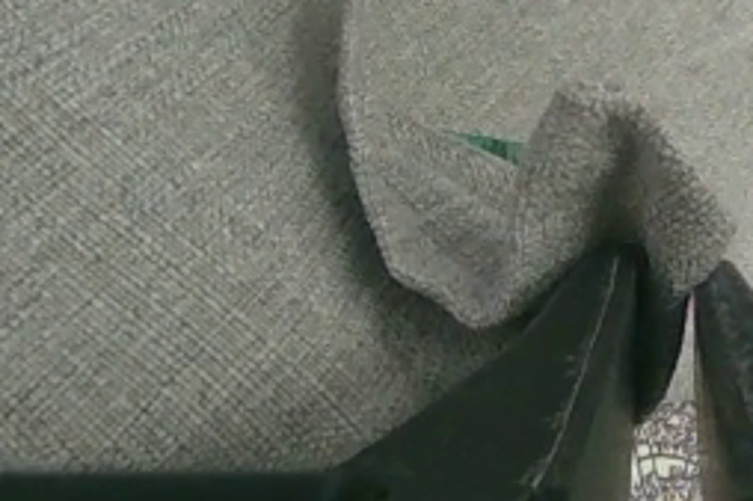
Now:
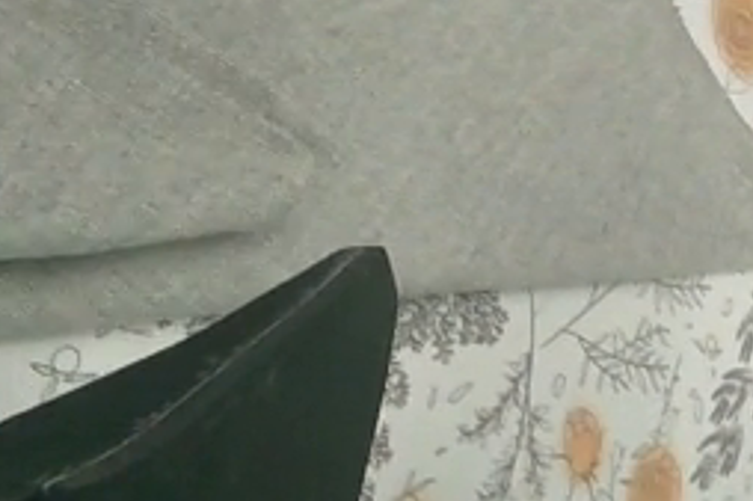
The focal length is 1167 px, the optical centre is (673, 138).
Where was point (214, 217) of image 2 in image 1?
hidden
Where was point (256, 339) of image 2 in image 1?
on the gripper
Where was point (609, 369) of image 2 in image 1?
out of view
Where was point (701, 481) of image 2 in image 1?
out of view
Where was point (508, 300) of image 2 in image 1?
out of view
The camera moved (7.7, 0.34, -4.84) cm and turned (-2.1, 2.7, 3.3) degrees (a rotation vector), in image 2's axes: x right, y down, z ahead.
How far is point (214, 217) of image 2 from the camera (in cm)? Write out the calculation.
Match in image 1: hidden, so can't triangulate
Depth ~ 23.9 cm
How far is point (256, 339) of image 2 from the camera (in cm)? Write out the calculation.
Match in image 1: it moves with the camera, so can't triangulate
Depth ~ 10.7 cm
